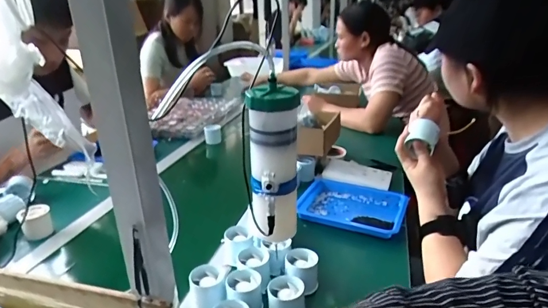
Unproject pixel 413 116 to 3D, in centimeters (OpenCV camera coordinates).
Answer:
(26.9, -7.2, 72.6)

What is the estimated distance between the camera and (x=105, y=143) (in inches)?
15.04

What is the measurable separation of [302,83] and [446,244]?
1620 millimetres

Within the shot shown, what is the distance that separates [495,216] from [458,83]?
0.21m

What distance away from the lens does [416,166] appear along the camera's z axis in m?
0.68

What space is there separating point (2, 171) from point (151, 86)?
3.138ft

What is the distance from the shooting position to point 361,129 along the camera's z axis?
4.645 feet

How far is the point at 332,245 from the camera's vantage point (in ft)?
2.52

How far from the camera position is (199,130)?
1.34 m

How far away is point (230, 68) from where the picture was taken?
2440 millimetres

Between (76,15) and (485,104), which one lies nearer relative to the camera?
(76,15)

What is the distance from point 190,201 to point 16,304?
764mm

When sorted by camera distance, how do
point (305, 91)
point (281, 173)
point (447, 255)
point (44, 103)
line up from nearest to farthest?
point (281, 173)
point (44, 103)
point (447, 255)
point (305, 91)

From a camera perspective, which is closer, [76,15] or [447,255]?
[76,15]

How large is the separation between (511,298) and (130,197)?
383mm

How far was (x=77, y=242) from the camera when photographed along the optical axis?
118.2cm

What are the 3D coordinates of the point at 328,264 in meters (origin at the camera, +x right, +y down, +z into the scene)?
(0.111, 0.223, 0.765)

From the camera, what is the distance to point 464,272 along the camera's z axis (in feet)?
1.82

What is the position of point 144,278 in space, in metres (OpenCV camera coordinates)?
(-0.149, 0.143, 0.434)

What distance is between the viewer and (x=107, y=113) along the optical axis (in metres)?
0.37

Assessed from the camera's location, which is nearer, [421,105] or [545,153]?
[545,153]

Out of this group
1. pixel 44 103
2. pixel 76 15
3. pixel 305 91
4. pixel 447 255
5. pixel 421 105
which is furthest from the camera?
pixel 305 91

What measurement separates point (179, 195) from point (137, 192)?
2.963 ft
